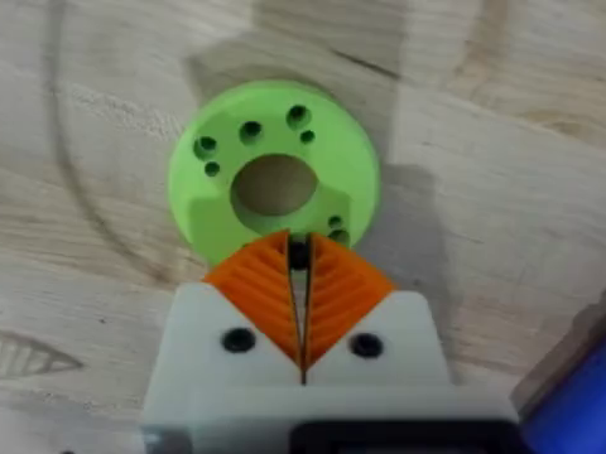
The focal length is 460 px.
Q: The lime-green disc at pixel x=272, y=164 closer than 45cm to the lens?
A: Yes
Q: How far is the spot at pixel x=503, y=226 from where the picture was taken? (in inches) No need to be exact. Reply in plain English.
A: From the lens, the spot at pixel x=503, y=226 is about 9in away.
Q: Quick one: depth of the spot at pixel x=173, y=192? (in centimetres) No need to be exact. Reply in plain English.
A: Looking through the camera, the spot at pixel x=173, y=192 is about 19cm away.
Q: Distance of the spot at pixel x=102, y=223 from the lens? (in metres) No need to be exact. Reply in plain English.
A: From the viewpoint of this photo, the spot at pixel x=102, y=223 is 0.21m away.
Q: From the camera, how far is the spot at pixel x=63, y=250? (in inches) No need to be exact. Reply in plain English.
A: In camera coordinates, the spot at pixel x=63, y=250 has a depth of 9in.
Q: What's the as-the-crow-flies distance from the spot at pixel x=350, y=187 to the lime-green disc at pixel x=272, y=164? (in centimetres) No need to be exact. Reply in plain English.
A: The spot at pixel x=350, y=187 and the lime-green disc at pixel x=272, y=164 are 4cm apart.
